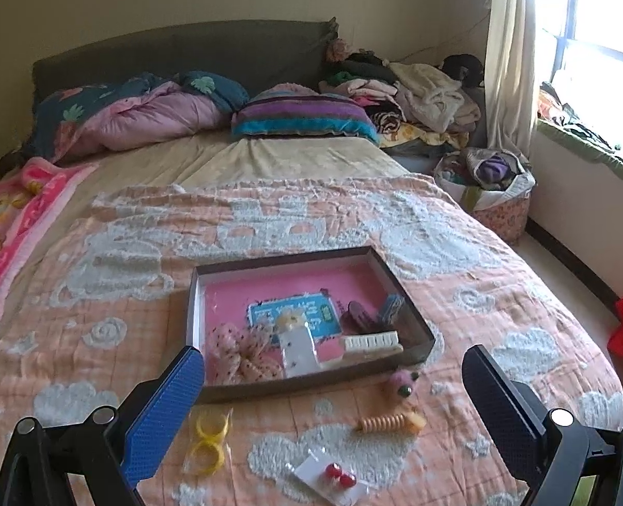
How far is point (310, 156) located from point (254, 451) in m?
0.947

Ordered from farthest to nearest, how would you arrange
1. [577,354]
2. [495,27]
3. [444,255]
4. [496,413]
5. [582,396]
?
[495,27], [444,255], [577,354], [582,396], [496,413]

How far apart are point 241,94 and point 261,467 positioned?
142.7cm

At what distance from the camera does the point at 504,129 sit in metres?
1.573

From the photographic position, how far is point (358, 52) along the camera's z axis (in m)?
1.811

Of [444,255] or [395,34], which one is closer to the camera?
[444,255]

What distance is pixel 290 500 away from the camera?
0.243 metres

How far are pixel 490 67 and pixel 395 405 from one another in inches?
77.99

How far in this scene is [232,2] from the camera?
63.92 inches

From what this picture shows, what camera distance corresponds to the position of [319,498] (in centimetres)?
24.6

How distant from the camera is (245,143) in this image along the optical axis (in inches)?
46.47

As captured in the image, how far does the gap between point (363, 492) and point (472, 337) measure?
0.278 metres

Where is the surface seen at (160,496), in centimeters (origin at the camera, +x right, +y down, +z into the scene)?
(-16.0, 24.5, 22.6)

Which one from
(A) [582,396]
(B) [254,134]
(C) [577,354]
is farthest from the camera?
(B) [254,134]

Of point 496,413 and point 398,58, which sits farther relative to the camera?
point 398,58

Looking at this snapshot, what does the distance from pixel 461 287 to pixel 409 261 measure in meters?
0.111

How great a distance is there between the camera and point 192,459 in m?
0.266

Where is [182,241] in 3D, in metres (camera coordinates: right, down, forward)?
(-0.259, -0.024, 0.600)

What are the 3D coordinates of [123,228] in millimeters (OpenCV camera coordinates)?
(-424, -57, 628)

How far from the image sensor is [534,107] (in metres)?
1.382

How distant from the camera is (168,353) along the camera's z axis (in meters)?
0.379

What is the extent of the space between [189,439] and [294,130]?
1177 mm

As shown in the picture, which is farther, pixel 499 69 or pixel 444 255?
pixel 499 69
